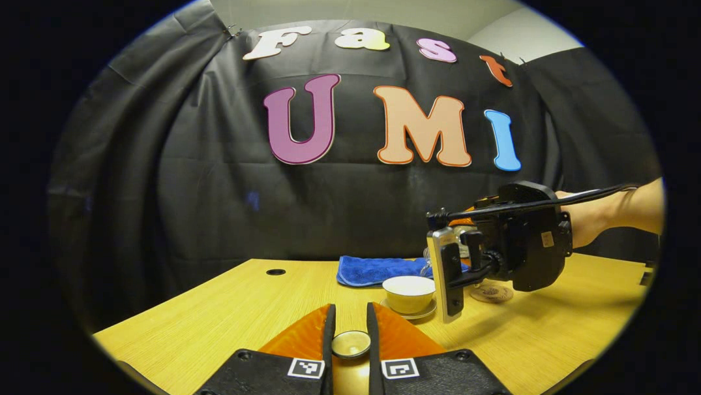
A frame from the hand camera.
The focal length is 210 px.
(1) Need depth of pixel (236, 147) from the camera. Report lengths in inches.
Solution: I'd estimate 24.0 inches.
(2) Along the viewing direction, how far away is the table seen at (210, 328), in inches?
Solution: It's about 7.0 inches away.
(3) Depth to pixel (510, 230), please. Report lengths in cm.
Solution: About 13.5 centimeters from the camera.
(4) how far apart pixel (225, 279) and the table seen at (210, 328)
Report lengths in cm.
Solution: 23.2 centimeters
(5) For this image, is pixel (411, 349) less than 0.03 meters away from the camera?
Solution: No.
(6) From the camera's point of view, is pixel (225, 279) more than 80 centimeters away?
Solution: No.
